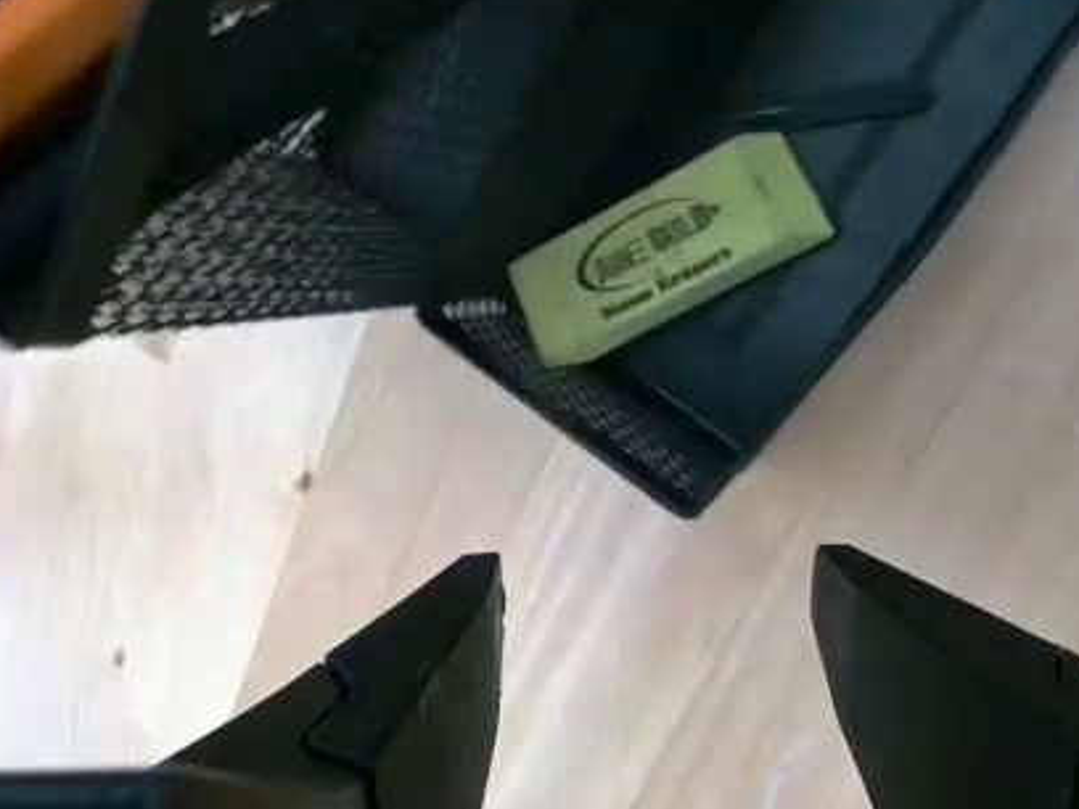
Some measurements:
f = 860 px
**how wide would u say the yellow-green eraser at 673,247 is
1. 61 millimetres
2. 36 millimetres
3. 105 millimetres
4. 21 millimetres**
4. 21 millimetres

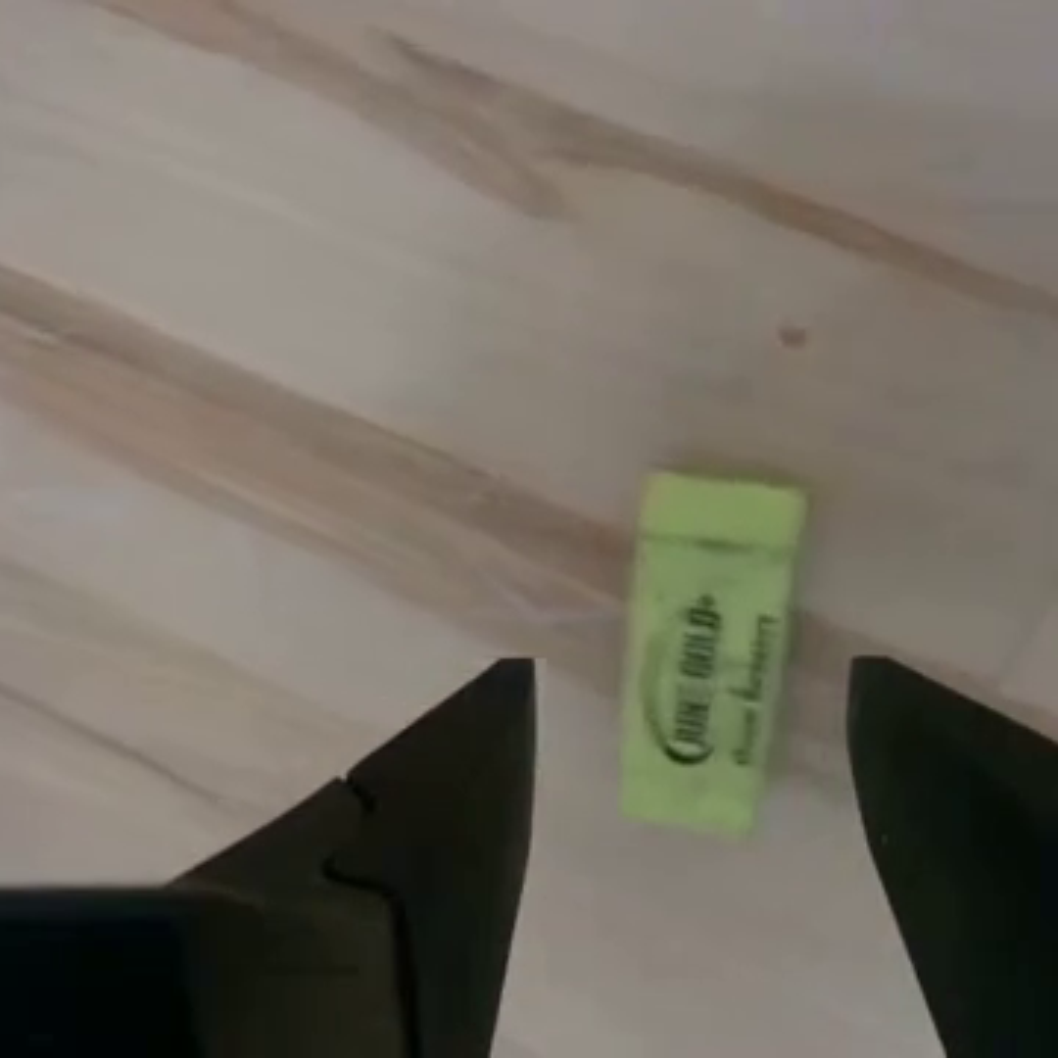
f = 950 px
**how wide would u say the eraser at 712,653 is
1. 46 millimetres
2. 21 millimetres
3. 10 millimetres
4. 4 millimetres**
2. 21 millimetres

